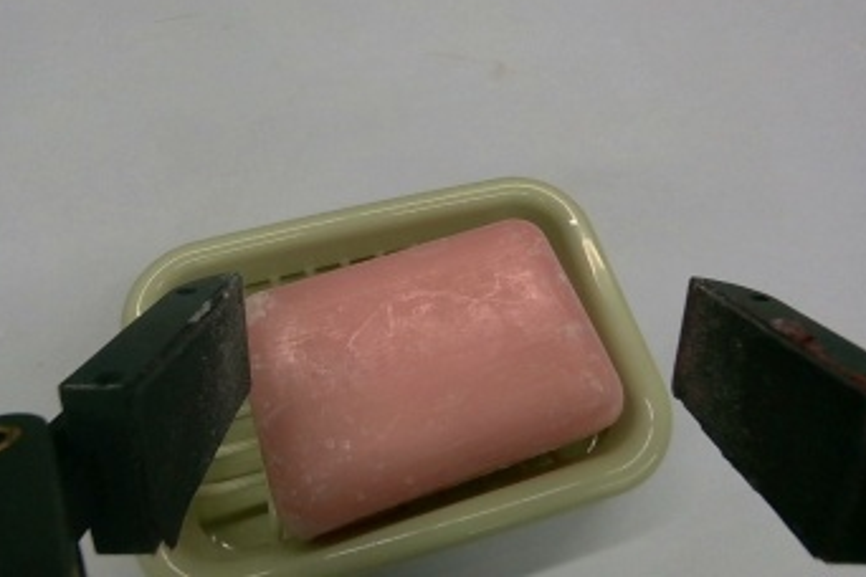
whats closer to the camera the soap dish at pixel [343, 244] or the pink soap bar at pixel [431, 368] the pink soap bar
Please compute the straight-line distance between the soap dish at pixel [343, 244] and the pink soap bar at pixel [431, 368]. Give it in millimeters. approximately 49 mm
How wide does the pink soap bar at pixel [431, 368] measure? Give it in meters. approximately 0.051 m
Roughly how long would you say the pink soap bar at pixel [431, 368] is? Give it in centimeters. approximately 7.5 cm
